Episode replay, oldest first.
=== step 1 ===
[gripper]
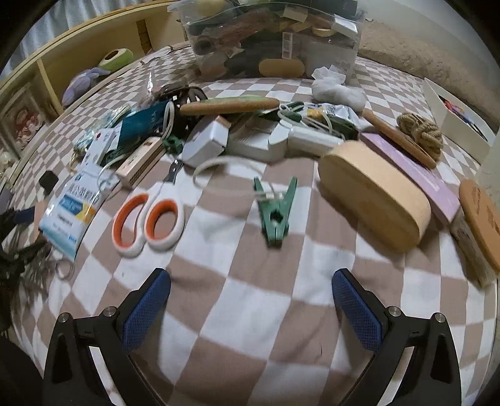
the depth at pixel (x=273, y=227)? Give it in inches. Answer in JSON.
{"answer_in": 4.5}
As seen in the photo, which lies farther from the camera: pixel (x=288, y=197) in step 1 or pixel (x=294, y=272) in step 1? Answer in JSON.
{"answer": "pixel (x=288, y=197) in step 1"}
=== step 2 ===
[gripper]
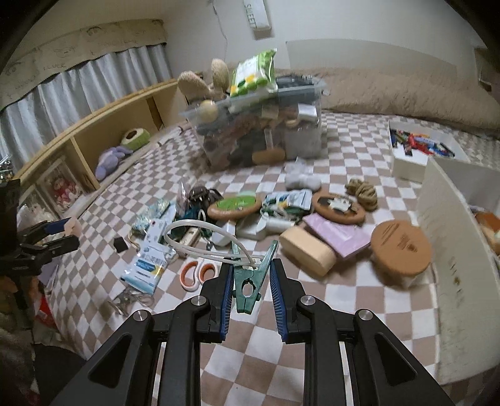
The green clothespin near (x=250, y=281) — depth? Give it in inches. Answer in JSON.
{"answer_in": 4.3}
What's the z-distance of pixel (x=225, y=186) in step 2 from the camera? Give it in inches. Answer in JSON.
{"answer_in": 18.5}
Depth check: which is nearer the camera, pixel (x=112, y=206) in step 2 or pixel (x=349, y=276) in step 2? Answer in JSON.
{"answer": "pixel (x=349, y=276) in step 2"}
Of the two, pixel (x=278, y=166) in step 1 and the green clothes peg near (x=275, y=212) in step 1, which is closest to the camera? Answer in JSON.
{"answer": "green clothes peg near (x=275, y=212) in step 1"}
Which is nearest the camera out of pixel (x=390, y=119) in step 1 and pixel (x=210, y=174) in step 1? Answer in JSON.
{"answer": "pixel (x=210, y=174) in step 1"}
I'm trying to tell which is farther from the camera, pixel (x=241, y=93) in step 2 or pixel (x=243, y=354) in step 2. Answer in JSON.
{"answer": "pixel (x=241, y=93) in step 2"}
